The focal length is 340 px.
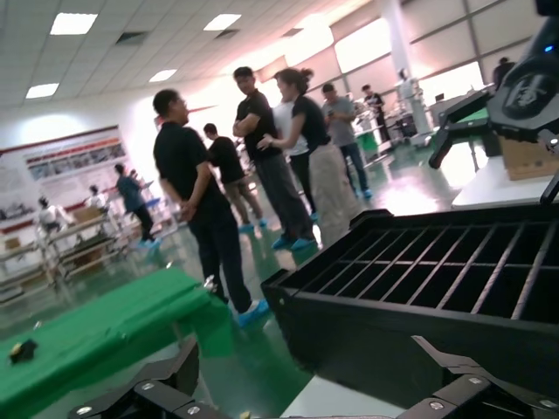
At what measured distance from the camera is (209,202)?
2.15 meters

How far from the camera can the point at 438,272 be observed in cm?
48.6

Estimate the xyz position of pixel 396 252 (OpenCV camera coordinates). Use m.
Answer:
(0.212, 0.080, 0.608)

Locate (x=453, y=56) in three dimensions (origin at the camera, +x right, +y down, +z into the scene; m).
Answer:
(3.445, -2.969, 6.643)

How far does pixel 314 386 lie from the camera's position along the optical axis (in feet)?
1.75

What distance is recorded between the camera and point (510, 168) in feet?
3.52

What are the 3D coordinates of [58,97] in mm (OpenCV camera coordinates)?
(-4011, -2026, 6212)

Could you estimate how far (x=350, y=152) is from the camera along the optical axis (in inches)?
172.23

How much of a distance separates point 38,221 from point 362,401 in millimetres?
6625

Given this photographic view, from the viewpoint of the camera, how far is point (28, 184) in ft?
18.71

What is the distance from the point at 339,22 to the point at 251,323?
21.531 feet

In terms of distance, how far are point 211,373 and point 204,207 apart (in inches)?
37.72

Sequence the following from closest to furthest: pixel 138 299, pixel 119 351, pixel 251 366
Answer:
pixel 119 351 → pixel 138 299 → pixel 251 366

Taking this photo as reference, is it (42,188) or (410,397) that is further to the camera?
(42,188)

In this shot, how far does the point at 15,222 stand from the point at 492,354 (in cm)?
691.1

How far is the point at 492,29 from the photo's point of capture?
6.25 meters

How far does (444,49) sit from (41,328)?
7.69m

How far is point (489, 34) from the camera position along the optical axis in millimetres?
6287

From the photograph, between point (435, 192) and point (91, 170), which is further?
point (91, 170)

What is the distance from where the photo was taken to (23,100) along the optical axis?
587.4cm

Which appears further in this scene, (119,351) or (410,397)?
(119,351)

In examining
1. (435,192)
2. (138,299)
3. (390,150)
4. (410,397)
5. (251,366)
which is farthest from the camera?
(390,150)

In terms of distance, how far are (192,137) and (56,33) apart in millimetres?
3926
